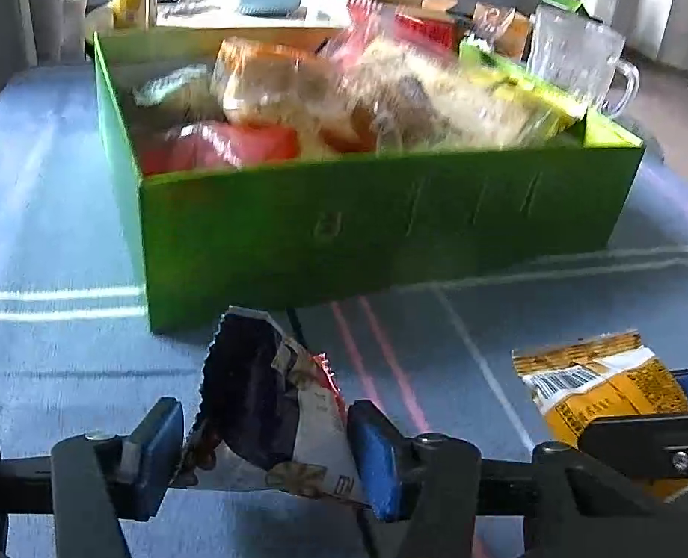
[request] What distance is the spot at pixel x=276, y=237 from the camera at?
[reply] Roughly 209 mm.
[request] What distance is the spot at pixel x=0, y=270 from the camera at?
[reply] Roughly 221 mm.
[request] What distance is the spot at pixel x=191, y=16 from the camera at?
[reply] Roughly 982 mm.
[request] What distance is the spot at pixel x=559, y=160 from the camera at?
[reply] Roughly 256 mm.
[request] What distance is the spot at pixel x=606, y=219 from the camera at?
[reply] Roughly 308 mm.
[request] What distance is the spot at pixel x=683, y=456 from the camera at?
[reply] Roughly 122 mm.
